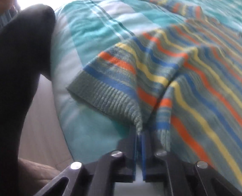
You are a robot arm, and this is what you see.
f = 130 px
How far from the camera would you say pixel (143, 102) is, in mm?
The camera is 131 millimetres from pixel (143, 102).
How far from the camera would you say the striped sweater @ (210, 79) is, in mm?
The camera is 149 millimetres from the striped sweater @ (210, 79).
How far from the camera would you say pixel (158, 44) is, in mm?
The camera is 176 millimetres from pixel (158, 44).
